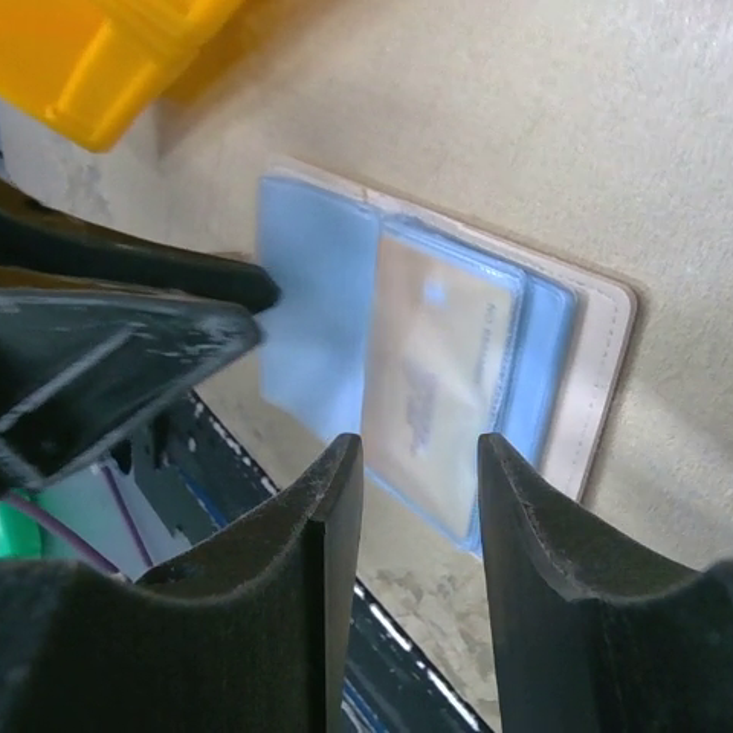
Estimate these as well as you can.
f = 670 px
[request] Reply with right or left: which side of the tan credit card at <443, 312> is the yellow bin at <92, 60> on in the image?
[reply] left
[request] moving the gripper 0.03 m forward: do the fingertips end up past the tan credit card at <443, 312>?
[reply] nope
[request] If the yellow bin at <92, 60> were slid to the tan credit card at <443, 312>, which way would it move in the image, down or up?
[reply] down
